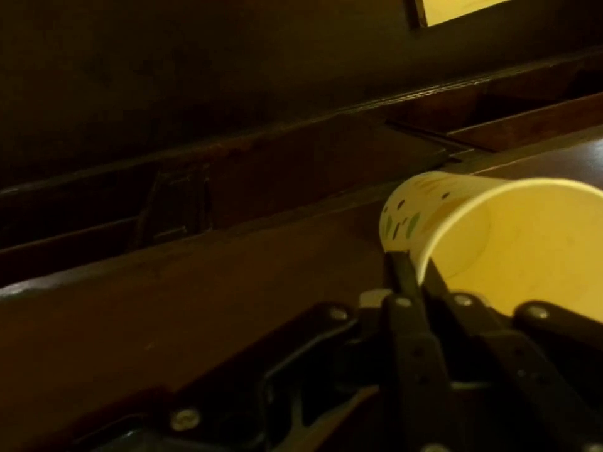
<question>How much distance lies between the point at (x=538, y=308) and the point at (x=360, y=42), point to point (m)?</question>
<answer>0.416</answer>
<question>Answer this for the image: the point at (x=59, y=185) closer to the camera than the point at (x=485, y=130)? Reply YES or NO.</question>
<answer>NO.</answer>
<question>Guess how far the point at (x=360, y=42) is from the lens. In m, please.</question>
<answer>0.474</answer>
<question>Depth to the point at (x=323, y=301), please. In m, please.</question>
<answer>0.262</answer>
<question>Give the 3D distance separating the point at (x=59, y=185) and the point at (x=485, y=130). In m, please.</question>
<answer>0.393</answer>
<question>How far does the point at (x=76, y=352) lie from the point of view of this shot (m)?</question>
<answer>0.241</answer>
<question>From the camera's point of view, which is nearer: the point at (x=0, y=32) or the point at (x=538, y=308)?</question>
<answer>point at (x=538, y=308)</answer>
